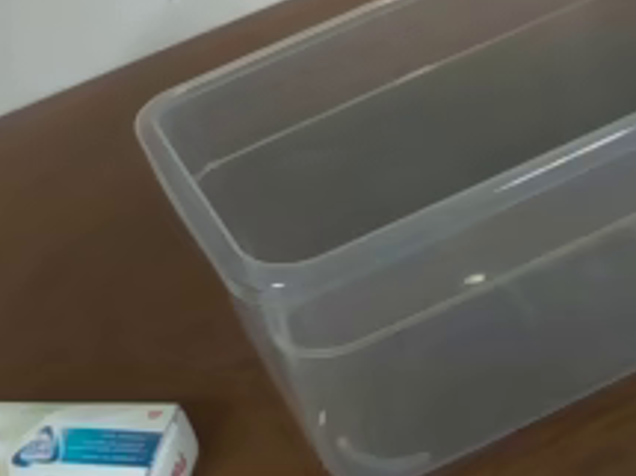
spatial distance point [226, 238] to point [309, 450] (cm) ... 9.3
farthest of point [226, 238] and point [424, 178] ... point [424, 178]
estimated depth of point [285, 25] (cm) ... 62.1
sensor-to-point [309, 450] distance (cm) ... 32.8
